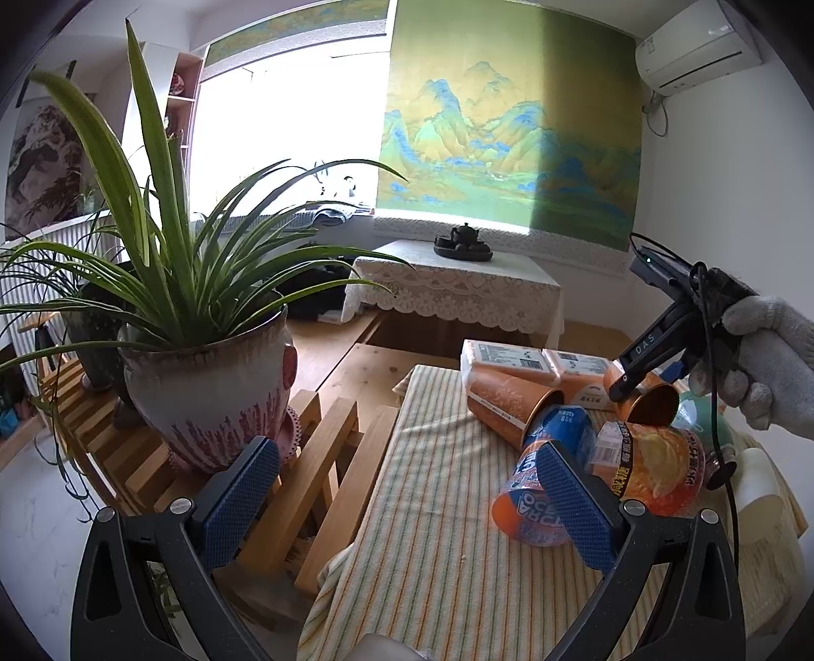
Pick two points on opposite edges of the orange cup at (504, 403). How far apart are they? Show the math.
True span ~ 6.0 cm
Edges: (487, 425), (524, 379)
Span in the image = sqrt((524 - 487)**2 + (425 - 379)**2) = 59 px
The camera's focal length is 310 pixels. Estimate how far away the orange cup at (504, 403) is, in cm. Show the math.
Depth = focal length * true span / span in the image = 310 * 6.0 / 59 = 31.5 cm
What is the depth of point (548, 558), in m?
0.182
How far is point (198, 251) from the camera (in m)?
0.205
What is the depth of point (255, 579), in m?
0.172
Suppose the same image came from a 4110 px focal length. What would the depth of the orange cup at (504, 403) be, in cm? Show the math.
Depth = focal length * true span / span in the image = 4110 * 6.0 / 59 = 418.0 cm
